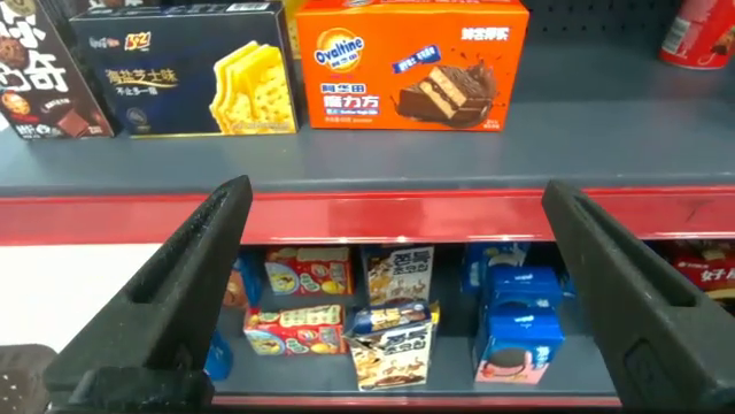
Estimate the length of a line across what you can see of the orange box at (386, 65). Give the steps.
Physical size ≈ 17.0 cm
Edge pixels: (302, 65), (517, 65)
Size in the image = 517 − 302 = 215 px
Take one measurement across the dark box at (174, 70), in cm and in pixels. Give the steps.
Physical size ≈ 15.6 cm
Edge pixels: (96, 73), (291, 66)
Size in the image = √((291 − 96)² + (73 − 66)²) = 195 px
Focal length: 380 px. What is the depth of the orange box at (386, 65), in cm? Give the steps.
Depth = focal length × physical size / size in the image = 380 × 17.0 / 215 = 30.0 cm
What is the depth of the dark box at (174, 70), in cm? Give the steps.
Depth = focal length × physical size / size in the image = 380 × 15.6 / 195 = 30.4 cm
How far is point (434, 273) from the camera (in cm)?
70.6
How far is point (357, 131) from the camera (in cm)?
33.2
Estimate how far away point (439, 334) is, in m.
0.624
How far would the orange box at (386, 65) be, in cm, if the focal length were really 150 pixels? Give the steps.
Depth = focal length × physical size / size in the image = 150 × 17.0 / 215 = 11.9 cm
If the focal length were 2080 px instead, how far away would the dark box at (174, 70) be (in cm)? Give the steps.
Depth = focal length × physical size / size in the image = 2080 × 15.6 / 195 = 166.4 cm
